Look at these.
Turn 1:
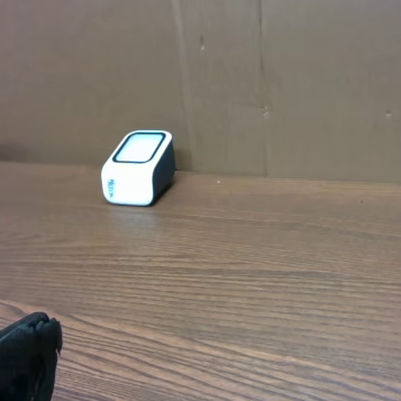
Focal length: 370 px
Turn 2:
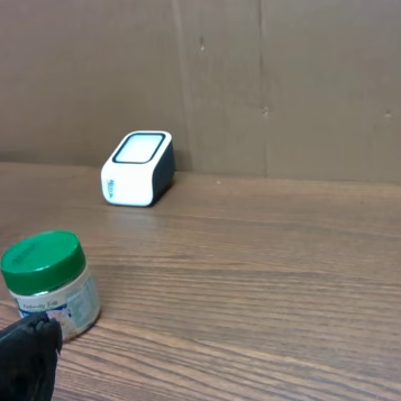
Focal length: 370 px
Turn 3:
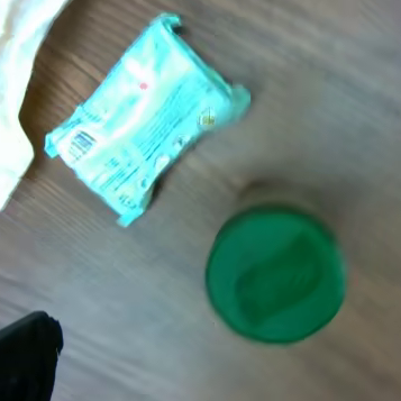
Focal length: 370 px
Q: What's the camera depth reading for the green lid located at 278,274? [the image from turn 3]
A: Around 163 millimeters
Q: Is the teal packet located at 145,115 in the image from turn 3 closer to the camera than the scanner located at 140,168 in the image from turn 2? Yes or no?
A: Yes
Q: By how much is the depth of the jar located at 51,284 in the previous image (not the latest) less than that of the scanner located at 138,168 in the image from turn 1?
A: 254 millimeters
